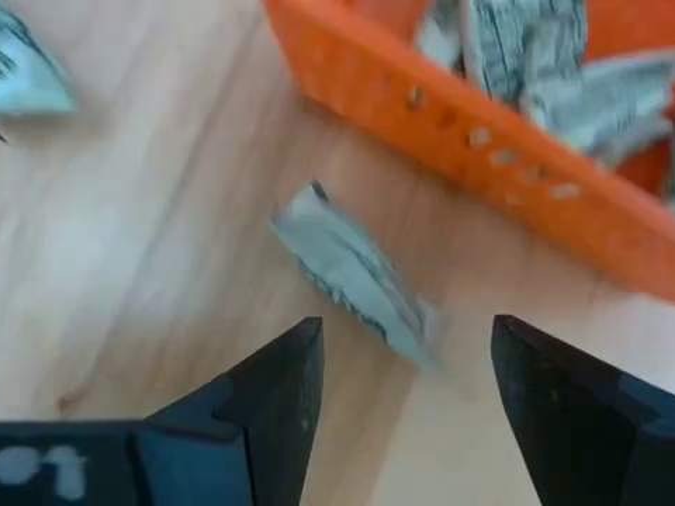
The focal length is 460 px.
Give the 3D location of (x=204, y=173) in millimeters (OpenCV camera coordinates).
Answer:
(-34, -20, 120)

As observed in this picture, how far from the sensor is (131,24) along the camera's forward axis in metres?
0.121

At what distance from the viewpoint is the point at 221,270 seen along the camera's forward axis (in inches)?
4.68

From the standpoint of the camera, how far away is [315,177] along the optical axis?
124 mm

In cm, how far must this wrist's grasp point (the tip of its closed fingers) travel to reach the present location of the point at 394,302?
1.2

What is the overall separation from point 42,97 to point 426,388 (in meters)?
0.116

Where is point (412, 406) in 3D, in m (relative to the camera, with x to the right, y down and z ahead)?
(0.021, 0.042, 0.123)

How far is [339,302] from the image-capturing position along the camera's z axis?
0.121 metres

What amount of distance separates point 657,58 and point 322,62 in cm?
9.5

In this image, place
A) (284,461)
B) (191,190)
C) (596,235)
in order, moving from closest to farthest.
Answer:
(284,461) → (596,235) → (191,190)

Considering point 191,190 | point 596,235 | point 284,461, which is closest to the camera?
point 284,461

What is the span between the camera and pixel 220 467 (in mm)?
49

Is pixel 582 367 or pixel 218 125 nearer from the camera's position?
pixel 582 367

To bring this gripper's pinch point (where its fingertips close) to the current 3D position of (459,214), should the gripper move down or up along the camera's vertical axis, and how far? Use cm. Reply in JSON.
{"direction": "up", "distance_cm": 3.1}

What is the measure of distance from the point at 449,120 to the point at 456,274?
58 millimetres

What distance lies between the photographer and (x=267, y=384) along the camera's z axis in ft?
0.234

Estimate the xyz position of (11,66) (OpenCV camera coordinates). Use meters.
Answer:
(-0.071, -0.041, 0.104)

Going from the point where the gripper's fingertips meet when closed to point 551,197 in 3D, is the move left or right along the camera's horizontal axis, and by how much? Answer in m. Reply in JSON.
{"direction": "right", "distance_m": 0.026}

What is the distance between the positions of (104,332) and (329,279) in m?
0.056

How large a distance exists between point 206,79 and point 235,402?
9.0cm

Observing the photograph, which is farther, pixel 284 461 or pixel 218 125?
pixel 218 125

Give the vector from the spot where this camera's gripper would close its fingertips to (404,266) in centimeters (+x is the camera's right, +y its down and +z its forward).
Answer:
(0.0, -1.6, 1.7)

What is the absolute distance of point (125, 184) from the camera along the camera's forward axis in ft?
0.385

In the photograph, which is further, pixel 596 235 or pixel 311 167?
pixel 311 167

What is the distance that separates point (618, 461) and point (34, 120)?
140 millimetres

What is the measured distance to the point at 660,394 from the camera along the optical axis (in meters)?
0.063

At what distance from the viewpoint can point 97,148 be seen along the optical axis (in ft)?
0.385
